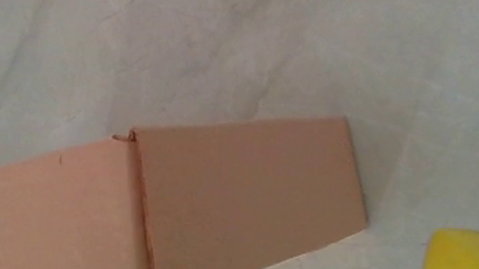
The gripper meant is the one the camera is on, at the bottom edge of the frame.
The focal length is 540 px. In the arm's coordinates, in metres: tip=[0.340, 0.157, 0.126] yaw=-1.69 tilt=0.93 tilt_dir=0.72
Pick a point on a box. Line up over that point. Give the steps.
Box: at (148, 220)
Going straight down, the gripper lands at: (427, 188)
Gap right in the image ~ -0.025 m
Gap up in the image ~ 0.001 m
Image right, in the arm's axes = (cos(yaw), sin(yaw)) = (cos(-1.69), sin(-1.69)) = (-0.119, -0.993)
Image up, in the arm's axes = (-sin(yaw), cos(yaw)) = (0.993, -0.119)
Move = gap right * image right + gap up * image up = -0.025 * (-0.119, -0.993) + 0.001 * (0.993, -0.119) = (0.004, 0.025) m
Goal = tip + move = (0.340, 0.157) + (0.004, 0.025) = (0.344, 0.182) m
Length of the move = sqrt(0.004**2 + 0.025**2) = 0.025 m
Lined up to begin with (within 0.02 m)? 0.025 >= 0.02, so no
